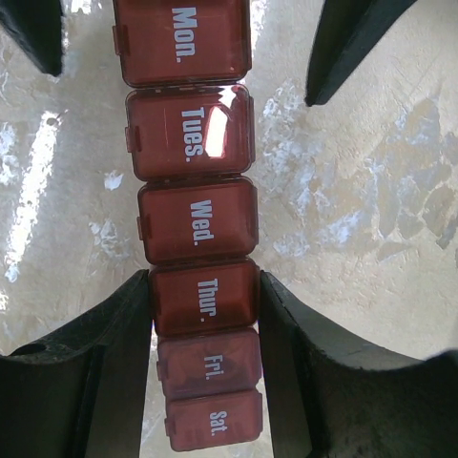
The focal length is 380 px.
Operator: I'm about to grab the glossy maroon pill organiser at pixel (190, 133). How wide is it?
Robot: Around 1.1 in across.
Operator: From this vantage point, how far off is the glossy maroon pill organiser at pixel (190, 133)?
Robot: It's 4.6 in away.
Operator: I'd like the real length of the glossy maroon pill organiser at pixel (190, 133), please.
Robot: 1.6 in or so.
